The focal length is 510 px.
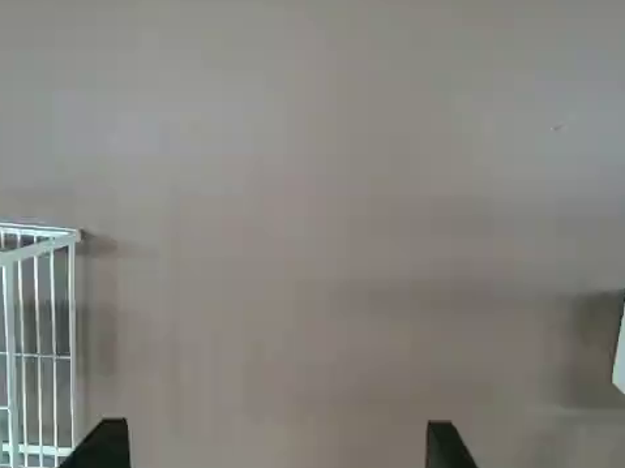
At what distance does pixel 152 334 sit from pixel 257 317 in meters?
0.136

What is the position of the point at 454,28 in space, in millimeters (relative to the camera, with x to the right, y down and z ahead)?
(160, -232, 585)

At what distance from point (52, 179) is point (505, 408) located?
2.085 ft

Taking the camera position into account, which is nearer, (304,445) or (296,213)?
(296,213)

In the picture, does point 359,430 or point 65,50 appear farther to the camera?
point 359,430

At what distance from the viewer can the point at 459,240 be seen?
61.7 cm

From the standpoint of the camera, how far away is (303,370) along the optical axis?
638mm

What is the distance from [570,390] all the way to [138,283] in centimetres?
56.8

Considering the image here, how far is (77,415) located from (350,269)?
40.5 centimetres

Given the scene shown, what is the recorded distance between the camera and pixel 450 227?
24.22 inches

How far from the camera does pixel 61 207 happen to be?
1.998 ft

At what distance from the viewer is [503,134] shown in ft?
1.972

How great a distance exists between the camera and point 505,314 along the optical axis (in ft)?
2.066

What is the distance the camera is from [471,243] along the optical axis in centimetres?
61.8

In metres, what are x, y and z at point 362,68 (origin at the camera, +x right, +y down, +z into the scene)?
(0.056, -0.189, 0.590)

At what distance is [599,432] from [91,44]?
793mm

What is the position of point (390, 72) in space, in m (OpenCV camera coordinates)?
(0.089, -0.184, 0.591)

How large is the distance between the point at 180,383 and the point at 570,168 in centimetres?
54.9

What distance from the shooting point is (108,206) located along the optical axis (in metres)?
0.609

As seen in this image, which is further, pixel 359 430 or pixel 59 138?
pixel 359 430

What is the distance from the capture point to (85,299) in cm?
62.3
